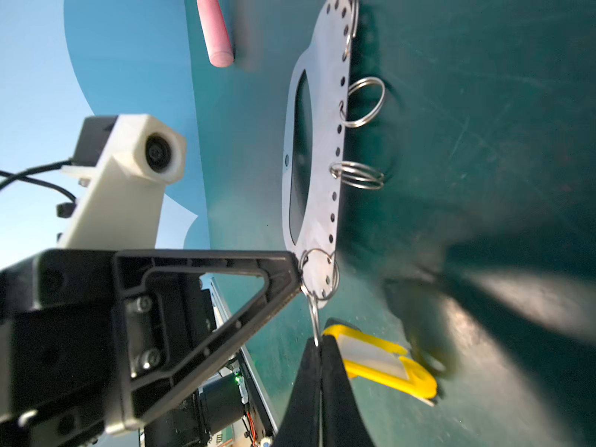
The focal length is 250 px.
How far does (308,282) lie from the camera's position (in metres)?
0.128

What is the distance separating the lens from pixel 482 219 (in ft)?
0.249

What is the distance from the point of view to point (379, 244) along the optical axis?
11.9 cm

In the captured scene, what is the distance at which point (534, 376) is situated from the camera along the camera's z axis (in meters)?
0.071

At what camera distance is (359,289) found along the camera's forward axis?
139 mm

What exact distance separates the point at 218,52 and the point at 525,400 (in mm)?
319

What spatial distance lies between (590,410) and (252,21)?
282mm

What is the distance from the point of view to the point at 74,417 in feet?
0.334

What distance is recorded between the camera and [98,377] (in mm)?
108

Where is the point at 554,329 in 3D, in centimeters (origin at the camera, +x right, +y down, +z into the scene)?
(7.0, 2.7, 6.5)

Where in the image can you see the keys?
(383, 363)

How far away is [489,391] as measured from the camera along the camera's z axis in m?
0.084

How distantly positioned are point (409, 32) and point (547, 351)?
4.17 inches

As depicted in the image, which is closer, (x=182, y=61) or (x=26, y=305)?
(x=26, y=305)

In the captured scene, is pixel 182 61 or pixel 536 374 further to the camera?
pixel 182 61

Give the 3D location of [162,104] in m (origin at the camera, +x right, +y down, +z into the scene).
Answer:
(-0.285, -0.237, 0.541)

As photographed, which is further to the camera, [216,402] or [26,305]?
[216,402]

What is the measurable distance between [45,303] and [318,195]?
0.363 ft
